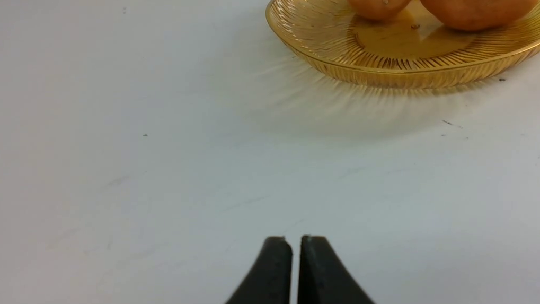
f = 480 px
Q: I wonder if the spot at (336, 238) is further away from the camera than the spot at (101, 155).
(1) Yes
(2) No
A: 2
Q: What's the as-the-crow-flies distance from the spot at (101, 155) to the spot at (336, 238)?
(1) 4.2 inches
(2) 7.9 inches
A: 2
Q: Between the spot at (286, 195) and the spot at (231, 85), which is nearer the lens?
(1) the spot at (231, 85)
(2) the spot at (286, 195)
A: 2
